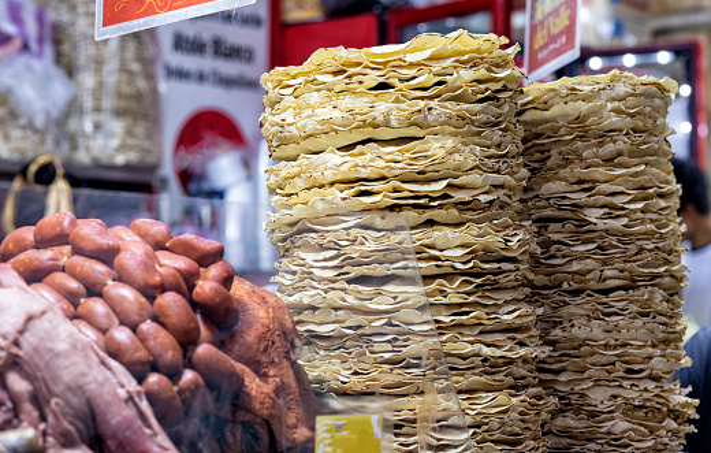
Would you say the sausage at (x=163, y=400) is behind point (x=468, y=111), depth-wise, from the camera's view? no
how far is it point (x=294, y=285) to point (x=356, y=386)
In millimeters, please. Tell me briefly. The actual distance between point (x=294, y=285) and point (x=356, y=386) is close to 201 mm.
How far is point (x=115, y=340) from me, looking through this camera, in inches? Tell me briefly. The camera is separated from point (x=115, y=340) by 47.9 in.
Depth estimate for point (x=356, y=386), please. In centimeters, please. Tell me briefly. Point (x=356, y=386) sits 147.2 cm from the camera.
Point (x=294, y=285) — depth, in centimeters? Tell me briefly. Looking through the camera, point (x=294, y=285) is about 160.5 cm away.
